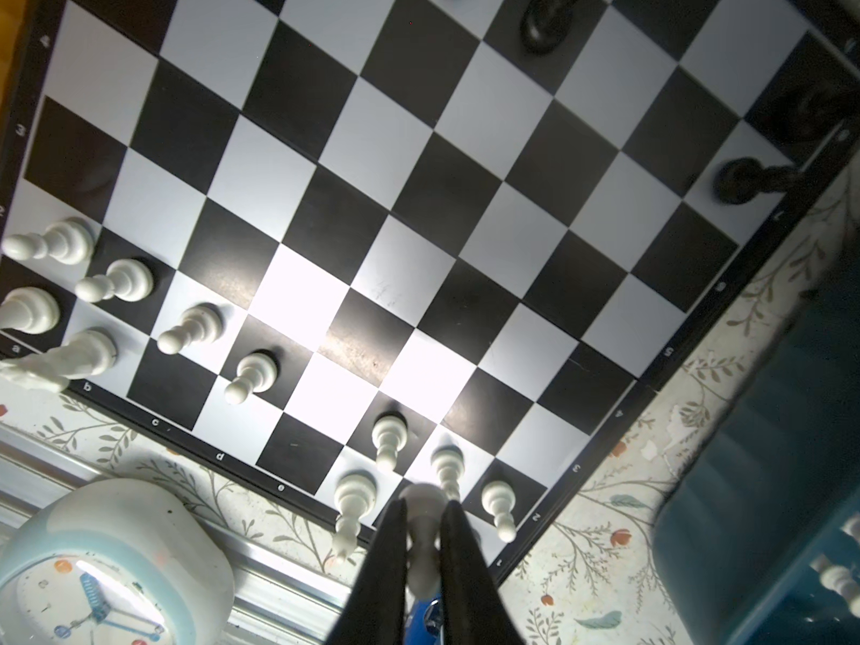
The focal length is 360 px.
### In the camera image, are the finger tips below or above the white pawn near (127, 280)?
Below

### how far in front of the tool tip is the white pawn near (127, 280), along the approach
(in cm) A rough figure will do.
7 centimeters

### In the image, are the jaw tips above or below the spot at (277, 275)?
Below

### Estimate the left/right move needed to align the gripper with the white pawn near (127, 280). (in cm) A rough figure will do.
Left by 11 centimeters

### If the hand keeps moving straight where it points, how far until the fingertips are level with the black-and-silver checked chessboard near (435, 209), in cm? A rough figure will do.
8 centimeters

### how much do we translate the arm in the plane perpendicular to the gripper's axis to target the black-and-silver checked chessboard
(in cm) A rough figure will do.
Right by 1 centimeter and up by 6 centimeters

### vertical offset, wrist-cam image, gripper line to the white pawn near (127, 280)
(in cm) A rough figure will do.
Up by 4 centimeters

